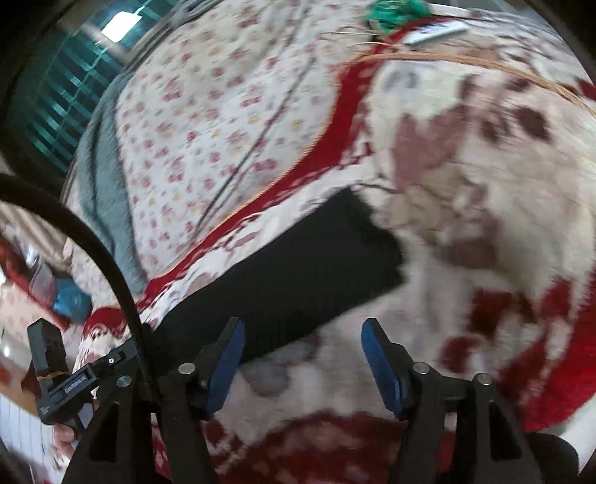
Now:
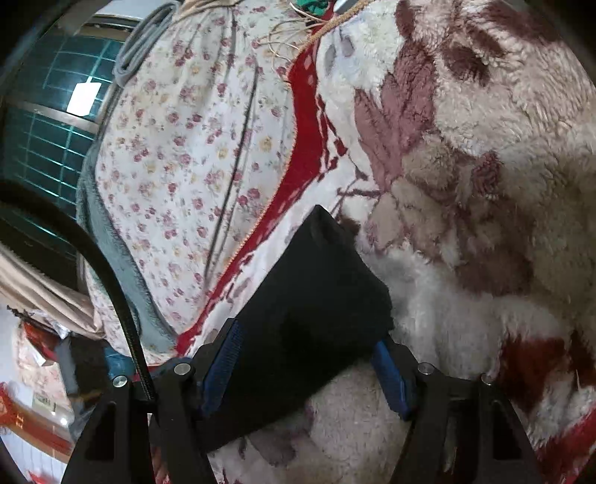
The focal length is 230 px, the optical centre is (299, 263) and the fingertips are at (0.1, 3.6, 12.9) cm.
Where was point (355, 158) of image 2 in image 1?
[380, 161]
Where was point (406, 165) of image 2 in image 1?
[425, 178]
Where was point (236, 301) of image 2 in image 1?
[239, 250]
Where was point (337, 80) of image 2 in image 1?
[391, 100]
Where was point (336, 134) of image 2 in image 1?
[370, 138]
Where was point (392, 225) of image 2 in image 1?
[401, 215]
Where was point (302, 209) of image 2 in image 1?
[320, 187]
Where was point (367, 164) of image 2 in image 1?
[390, 169]
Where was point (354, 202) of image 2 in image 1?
[373, 192]
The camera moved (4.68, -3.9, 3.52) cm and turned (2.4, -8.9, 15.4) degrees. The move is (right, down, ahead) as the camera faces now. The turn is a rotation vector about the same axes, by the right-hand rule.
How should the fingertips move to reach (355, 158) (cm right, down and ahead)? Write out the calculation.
In image 1: (380, 161)
Lens distortion: too large to triangulate
Depth by eye ≈ 21.5 cm
Right of the camera ≈ 5.8 cm
Down from the camera ≈ -10.9 cm
Offset = (right, down, depth) - fingertips = (5.8, -10.9, 21.5) - (0.1, 3.6, 12.9) = (5.7, -14.5, 8.6) cm
Between the fingers? no
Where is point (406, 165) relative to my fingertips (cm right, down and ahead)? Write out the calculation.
In image 1: (425, 178)
Lens distortion: too large to triangulate
Depth by eye ≈ 12.4 cm
Right of the camera ≈ 6.7 cm
Down from the camera ≈ -6.2 cm
Offset = (right, down, depth) - fingertips = (6.7, -6.2, 12.4) - (0.1, 3.6, 12.9) = (6.6, -9.8, -0.5) cm
Between the fingers? no
